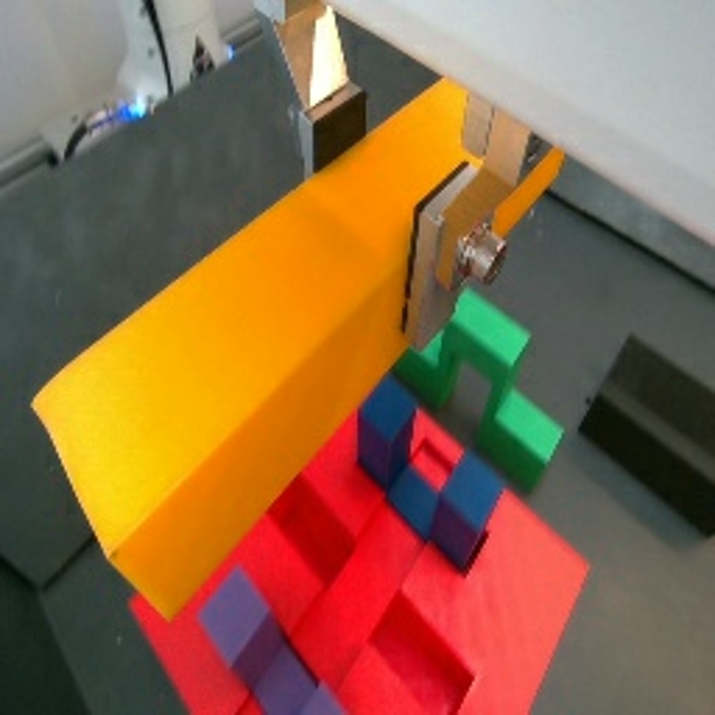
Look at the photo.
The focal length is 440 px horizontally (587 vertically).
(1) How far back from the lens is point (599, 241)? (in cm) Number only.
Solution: 54.5
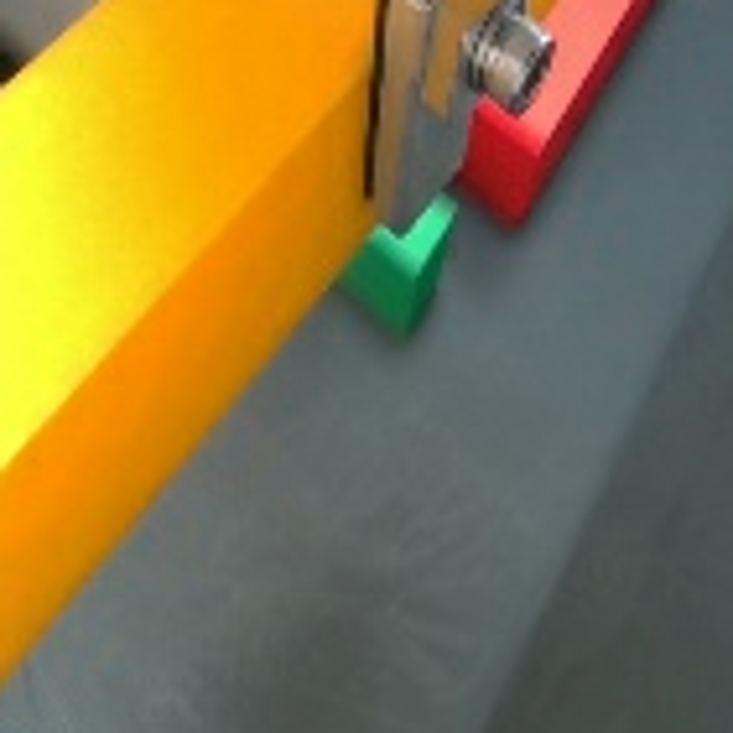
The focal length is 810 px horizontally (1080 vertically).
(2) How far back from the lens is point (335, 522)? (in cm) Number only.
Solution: 36.0
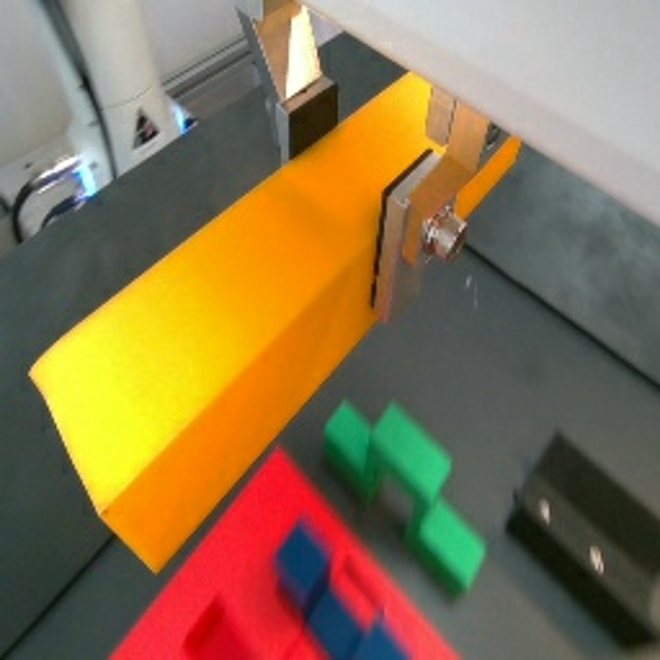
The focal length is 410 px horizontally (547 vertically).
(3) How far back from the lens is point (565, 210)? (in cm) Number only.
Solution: 50.5
